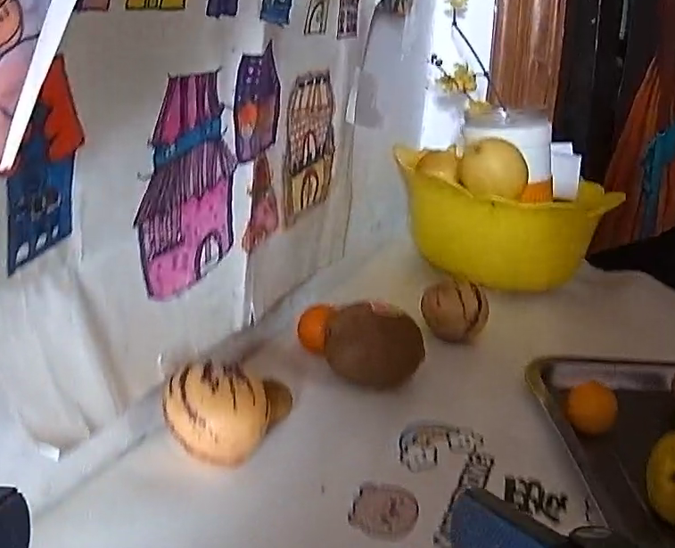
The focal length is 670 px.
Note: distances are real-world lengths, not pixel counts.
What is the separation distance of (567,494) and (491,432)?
0.215 ft

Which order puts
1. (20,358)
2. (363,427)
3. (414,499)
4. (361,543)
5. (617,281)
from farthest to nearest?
(617,281) > (363,427) > (414,499) > (361,543) > (20,358)

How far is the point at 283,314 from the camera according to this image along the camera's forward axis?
0.458 meters

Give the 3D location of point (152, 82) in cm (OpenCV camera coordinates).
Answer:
(-7.8, -8.5, 27.1)

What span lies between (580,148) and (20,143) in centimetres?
83.0

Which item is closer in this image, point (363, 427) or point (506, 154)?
point (363, 427)

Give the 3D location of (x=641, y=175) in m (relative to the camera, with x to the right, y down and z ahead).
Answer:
(0.548, -0.182, 1.089)

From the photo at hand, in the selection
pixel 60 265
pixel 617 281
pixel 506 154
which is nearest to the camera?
pixel 60 265

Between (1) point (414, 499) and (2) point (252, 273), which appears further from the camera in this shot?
(2) point (252, 273)

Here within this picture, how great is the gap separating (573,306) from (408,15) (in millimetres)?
310

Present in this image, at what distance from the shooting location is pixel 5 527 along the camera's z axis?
105mm

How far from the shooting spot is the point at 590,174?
0.938 m

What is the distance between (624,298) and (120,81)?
1.733 feet

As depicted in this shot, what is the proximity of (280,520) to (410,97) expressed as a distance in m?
0.466

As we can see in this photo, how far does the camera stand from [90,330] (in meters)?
0.262

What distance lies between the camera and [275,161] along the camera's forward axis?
398 mm

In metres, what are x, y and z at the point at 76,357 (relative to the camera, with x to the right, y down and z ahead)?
(-0.105, 0.033, 0.251)

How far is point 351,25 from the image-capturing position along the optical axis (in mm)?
467

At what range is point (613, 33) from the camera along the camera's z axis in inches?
34.24

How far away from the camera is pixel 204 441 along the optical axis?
30.1cm

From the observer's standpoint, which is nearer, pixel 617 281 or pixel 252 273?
pixel 252 273

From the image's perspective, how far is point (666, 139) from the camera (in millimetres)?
1140

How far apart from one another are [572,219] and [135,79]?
39.3 cm
